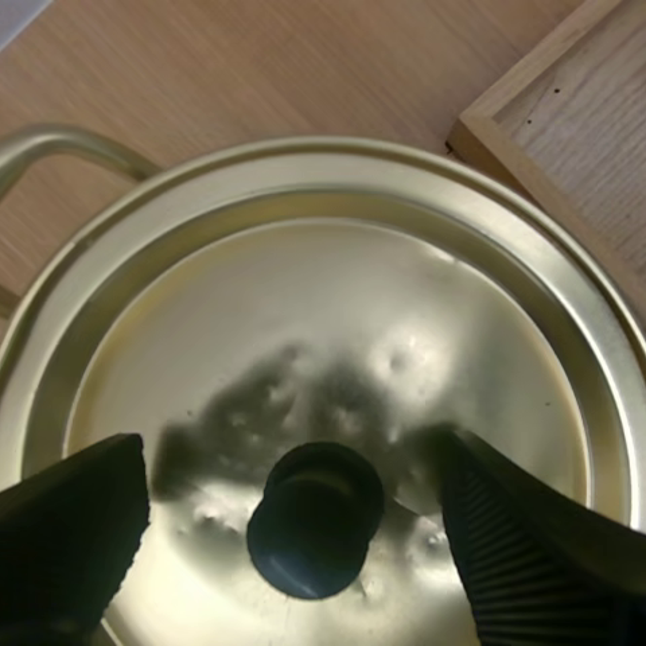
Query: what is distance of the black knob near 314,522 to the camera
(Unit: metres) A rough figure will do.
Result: 0.10 m
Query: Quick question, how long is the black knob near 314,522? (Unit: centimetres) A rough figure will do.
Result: 3 cm
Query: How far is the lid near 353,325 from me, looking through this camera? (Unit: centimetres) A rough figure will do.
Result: 13 cm
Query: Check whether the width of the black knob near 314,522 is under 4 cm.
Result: yes
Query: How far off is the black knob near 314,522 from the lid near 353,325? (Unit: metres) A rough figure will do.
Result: 0.05 m
